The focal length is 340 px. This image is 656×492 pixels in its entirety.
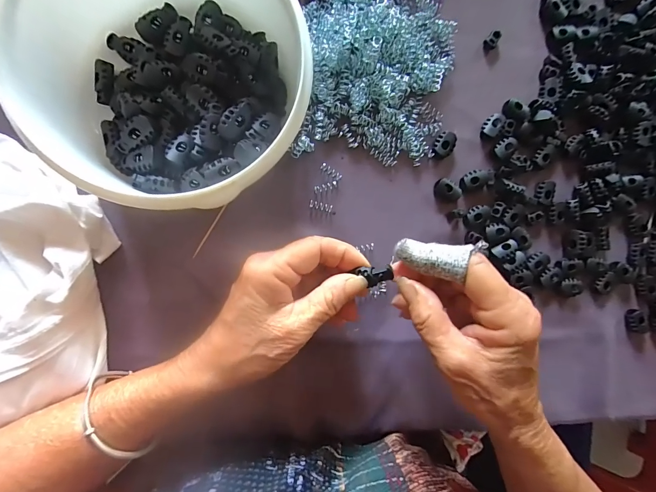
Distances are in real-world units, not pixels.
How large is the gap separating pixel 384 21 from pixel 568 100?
17.0cm

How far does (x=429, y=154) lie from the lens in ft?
0.92

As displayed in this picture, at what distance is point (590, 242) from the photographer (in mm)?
295

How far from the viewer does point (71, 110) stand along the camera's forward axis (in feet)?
0.71

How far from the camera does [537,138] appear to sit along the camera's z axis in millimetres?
289

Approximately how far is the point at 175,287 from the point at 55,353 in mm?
83

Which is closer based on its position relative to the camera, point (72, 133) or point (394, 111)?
point (72, 133)

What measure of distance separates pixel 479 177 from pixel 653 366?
251mm

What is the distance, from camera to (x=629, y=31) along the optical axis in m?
0.29

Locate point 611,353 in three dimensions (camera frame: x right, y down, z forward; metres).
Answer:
(0.259, 0.098, 0.307)

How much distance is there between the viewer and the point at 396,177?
0.28m

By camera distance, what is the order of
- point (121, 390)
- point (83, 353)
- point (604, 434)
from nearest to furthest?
point (121, 390)
point (83, 353)
point (604, 434)

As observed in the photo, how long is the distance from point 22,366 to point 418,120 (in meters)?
0.33

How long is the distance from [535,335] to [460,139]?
0.18 metres

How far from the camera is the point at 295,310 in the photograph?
8.17 inches

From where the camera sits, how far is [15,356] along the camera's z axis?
211 millimetres

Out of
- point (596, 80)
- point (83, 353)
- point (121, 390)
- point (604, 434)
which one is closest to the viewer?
point (121, 390)

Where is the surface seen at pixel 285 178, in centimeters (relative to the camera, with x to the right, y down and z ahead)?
(-3.3, -5.3, 26.3)

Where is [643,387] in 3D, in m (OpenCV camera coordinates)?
(0.296, 0.132, 0.315)

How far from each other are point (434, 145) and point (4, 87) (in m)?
0.28

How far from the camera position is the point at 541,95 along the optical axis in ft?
0.95

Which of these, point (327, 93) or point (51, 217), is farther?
point (327, 93)

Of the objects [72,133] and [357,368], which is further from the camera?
[357,368]
